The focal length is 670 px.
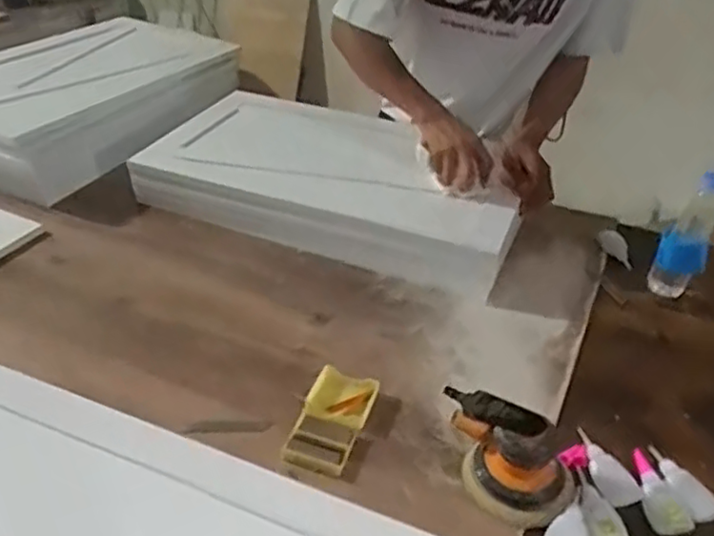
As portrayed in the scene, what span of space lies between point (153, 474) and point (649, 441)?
0.59m

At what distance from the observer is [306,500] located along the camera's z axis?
0.67 metres

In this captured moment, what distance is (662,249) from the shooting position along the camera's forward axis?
1.10 meters

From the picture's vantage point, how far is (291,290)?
1.08m

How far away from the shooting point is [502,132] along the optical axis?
58.84 inches

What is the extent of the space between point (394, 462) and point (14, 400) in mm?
439

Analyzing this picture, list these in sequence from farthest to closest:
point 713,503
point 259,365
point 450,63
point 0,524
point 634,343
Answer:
point 450,63 > point 634,343 > point 259,365 > point 713,503 > point 0,524

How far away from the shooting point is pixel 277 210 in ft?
3.75

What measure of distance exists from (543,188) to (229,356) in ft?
2.21

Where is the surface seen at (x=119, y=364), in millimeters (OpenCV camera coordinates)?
(-309, 126, 853)

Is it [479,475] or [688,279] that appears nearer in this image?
[479,475]

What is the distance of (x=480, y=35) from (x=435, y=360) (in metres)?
0.74

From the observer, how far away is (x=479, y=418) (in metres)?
0.74

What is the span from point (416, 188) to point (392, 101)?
1.411 ft

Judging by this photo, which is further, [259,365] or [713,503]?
[259,365]

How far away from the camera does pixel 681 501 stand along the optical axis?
2.481ft

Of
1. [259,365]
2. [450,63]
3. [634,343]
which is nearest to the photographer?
[259,365]

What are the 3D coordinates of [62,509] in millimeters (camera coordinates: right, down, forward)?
(-315, 259, 697)

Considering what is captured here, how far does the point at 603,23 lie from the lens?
1376 mm

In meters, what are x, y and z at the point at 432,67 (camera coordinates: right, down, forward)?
(0.158, -0.423, 1.422)

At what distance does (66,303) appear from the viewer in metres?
0.97

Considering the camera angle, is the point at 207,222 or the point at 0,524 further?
the point at 207,222

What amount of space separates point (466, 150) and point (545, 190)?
0.18 m
